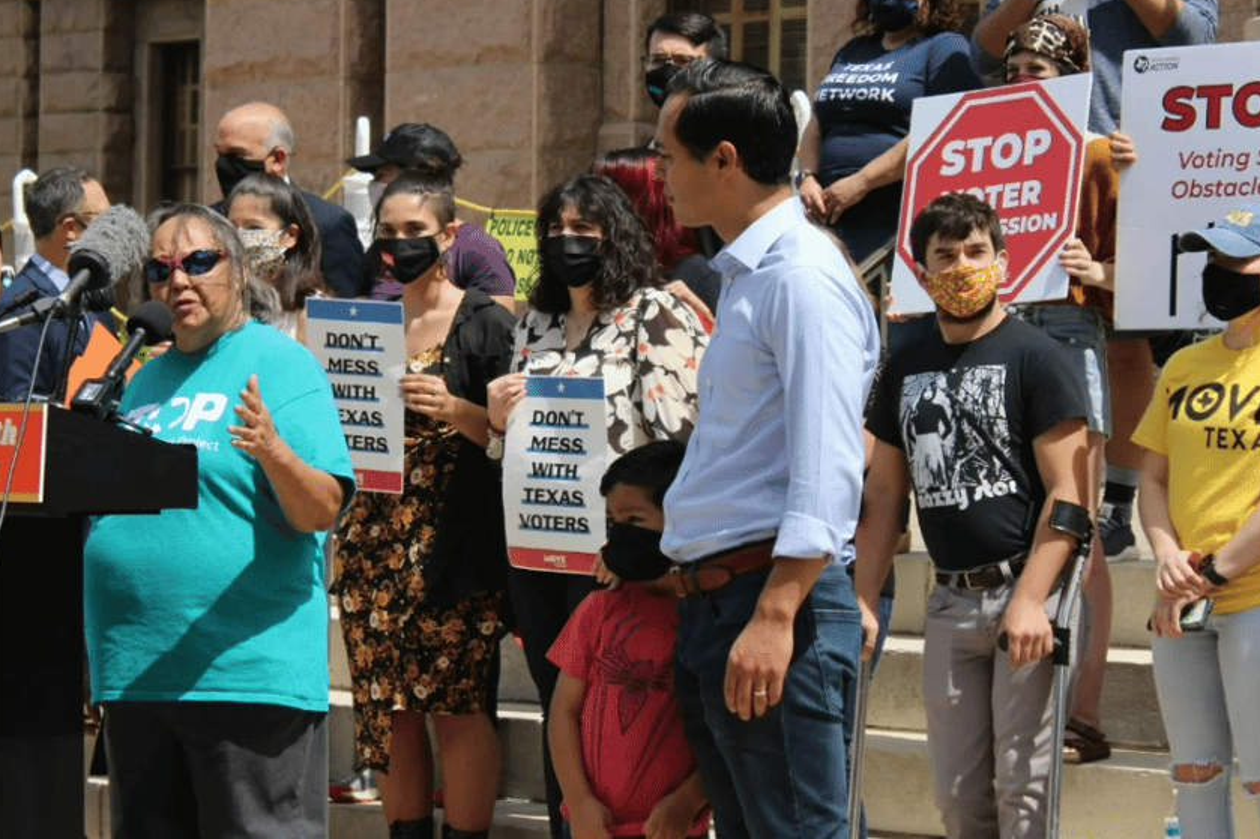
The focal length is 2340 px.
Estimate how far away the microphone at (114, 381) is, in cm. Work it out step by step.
Opposite edges: (159, 301), (94, 417)
Real span across the view ~ 28.1 cm
Span in the image = sqrt((159 - 94)**2 + (417 - 301)**2) = 133 px
Depth = focal length * real span / span in the image = 2340 * 28.1 / 133 = 494.4 cm
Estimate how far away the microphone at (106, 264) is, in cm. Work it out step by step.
Opposite edges: (135, 210), (71, 304)
Real span across the view ~ 25.4 cm
Span in the image = sqrt((135 - 71)**2 + (304 - 210)**2) = 114 px
Depth = focal length * real span / span in the image = 2340 * 25.4 / 114 = 521.4 cm
